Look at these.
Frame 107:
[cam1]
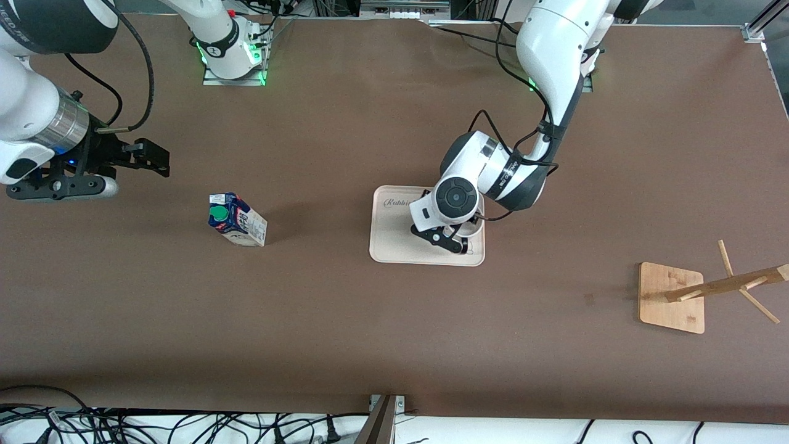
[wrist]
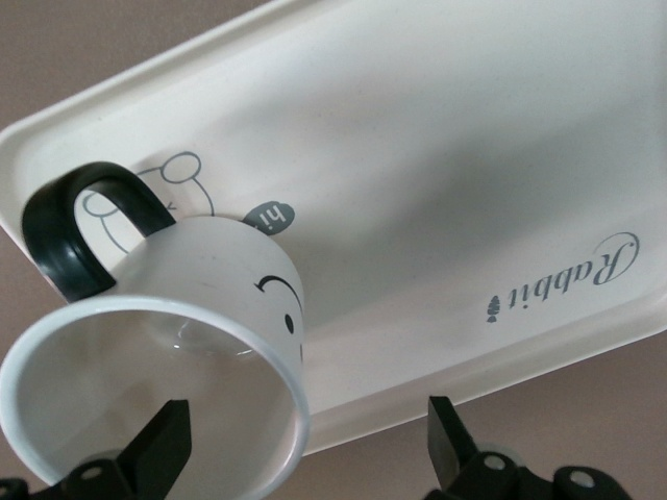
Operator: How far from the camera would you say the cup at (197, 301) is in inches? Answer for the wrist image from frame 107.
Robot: 4.6 in
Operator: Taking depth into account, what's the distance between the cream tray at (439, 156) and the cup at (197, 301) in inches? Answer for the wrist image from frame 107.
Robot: 5.0 in
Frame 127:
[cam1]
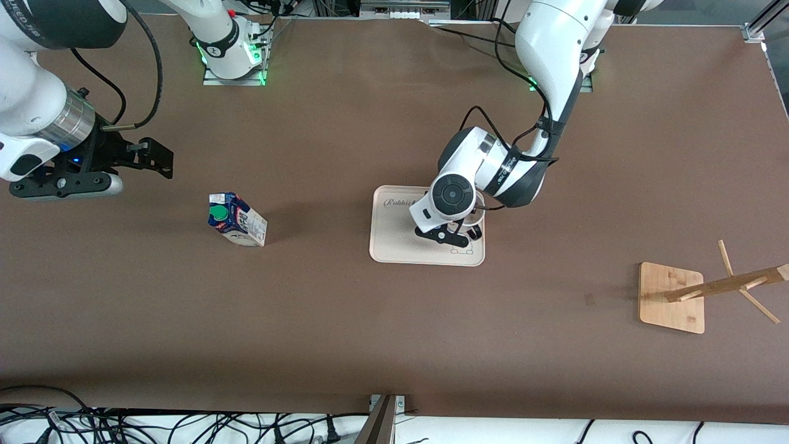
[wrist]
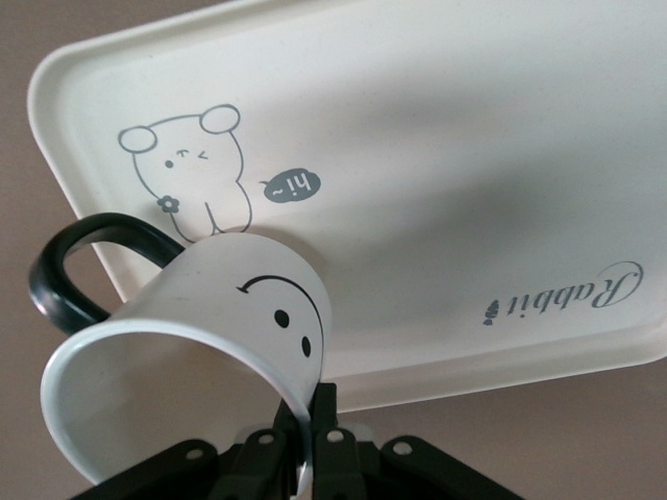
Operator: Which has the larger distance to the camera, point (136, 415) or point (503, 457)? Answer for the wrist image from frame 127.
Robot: point (503, 457)
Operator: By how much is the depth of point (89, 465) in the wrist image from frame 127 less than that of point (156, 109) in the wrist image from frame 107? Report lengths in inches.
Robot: 1.2 in
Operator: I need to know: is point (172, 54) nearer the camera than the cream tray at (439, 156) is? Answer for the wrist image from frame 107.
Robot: yes
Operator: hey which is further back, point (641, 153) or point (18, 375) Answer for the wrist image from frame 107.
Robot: point (641, 153)
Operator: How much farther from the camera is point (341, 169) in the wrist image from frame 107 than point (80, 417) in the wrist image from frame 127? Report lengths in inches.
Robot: 1.8 in
